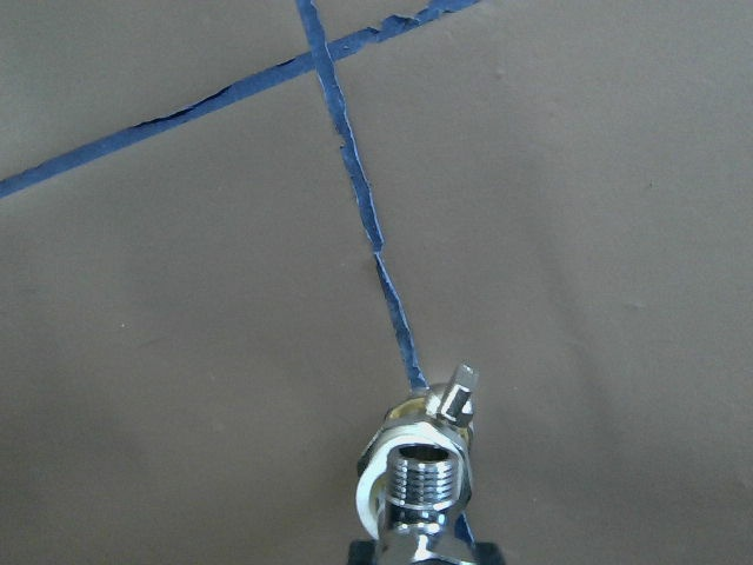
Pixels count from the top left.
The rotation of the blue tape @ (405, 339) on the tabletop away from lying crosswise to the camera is 73°.
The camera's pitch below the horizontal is 77°.
